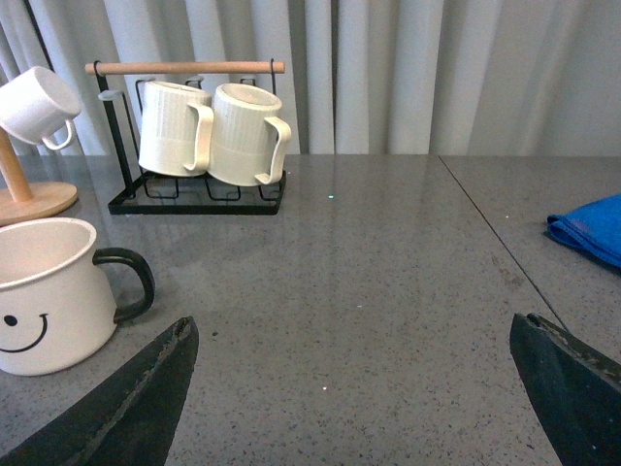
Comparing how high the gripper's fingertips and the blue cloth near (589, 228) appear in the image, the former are lower.
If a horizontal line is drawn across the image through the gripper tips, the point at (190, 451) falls below it.
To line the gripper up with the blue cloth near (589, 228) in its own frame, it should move 30 cm right and 13 cm down.
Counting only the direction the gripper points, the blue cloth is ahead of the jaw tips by 29 cm.
